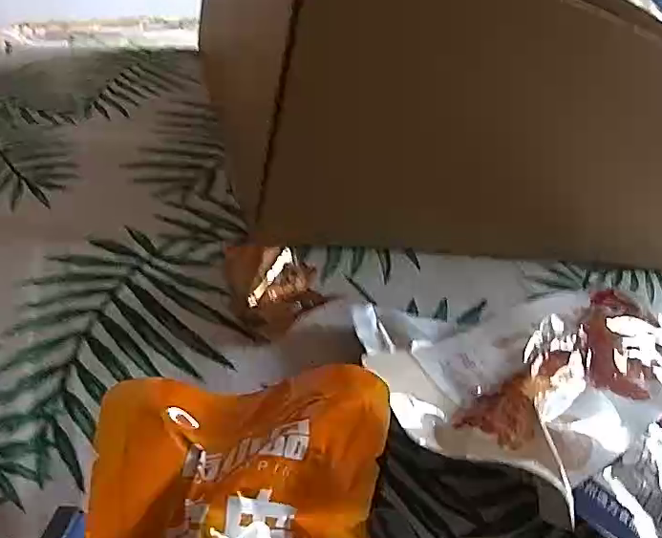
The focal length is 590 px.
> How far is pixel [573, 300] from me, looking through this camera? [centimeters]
approx. 22.5 centimeters
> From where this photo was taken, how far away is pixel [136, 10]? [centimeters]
approx. 182.2 centimeters
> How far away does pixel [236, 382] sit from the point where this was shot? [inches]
approx. 6.9 inches
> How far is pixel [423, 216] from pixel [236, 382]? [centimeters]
approx. 10.6 centimeters
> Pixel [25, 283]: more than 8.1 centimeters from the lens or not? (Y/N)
Y
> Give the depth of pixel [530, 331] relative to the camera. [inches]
approx. 7.6 inches
